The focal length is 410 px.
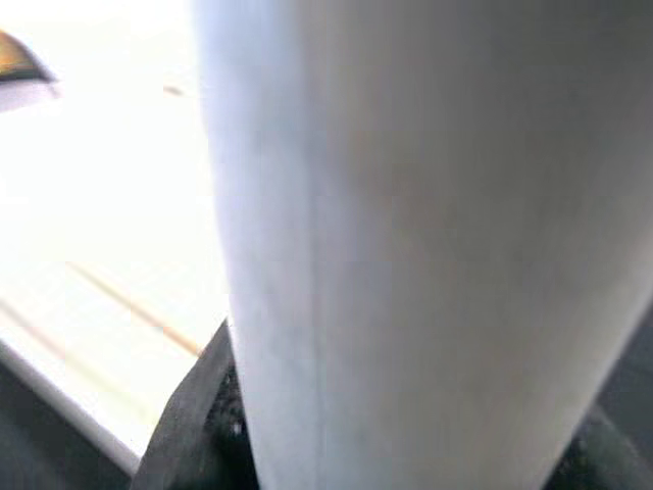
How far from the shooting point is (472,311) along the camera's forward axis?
0.05 m

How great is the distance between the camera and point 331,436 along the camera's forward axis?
6.1cm

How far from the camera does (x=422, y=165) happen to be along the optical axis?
4.1 cm

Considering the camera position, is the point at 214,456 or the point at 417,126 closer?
the point at 417,126

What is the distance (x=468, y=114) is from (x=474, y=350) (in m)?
0.03

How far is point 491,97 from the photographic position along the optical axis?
0.04 meters

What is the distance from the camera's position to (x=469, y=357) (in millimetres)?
51

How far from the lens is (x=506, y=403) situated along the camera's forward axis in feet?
0.19

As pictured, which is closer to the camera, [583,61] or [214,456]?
[583,61]

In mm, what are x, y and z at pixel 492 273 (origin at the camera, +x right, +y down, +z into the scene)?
(19, 4, 46)

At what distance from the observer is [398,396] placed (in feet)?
0.18

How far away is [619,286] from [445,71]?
0.125 ft

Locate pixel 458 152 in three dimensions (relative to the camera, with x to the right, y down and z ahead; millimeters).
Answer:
(13, -9, 40)

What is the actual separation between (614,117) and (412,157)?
0.02 meters

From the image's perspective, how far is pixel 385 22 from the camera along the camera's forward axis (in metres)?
0.04

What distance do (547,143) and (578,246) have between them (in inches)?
0.57

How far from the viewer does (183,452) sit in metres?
0.06

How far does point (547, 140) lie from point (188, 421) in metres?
0.06

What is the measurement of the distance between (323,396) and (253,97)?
0.04 m

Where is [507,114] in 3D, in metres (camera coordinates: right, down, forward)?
(0.017, -0.012, 0.039)
